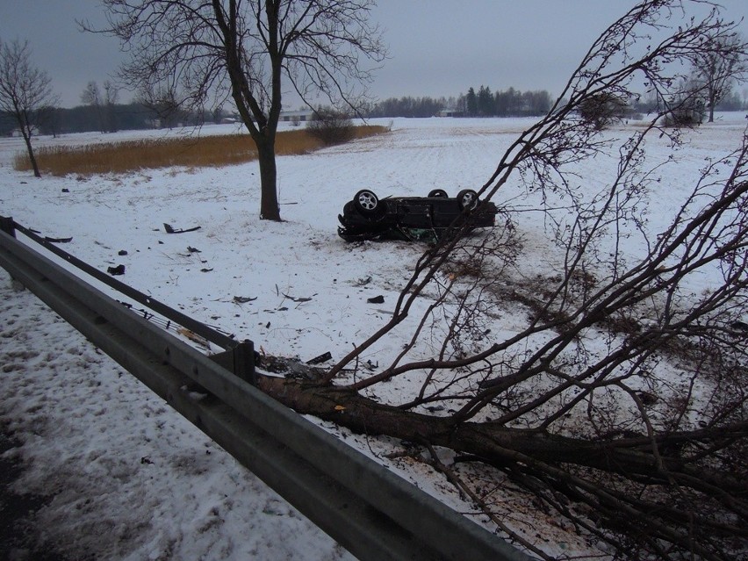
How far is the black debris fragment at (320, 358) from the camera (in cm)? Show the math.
Edge pixels: (307, 364), (331, 353)
Physical size ≈ 27.7 cm
Size in the image = sqrt((331 - 307)^2 + (364 - 353)^2) = 26 px
Focal length ≈ 490 px
Distance from the camera = focal length * physical size / size in the image = 490 * 27.7 / 26 = 522.0 cm
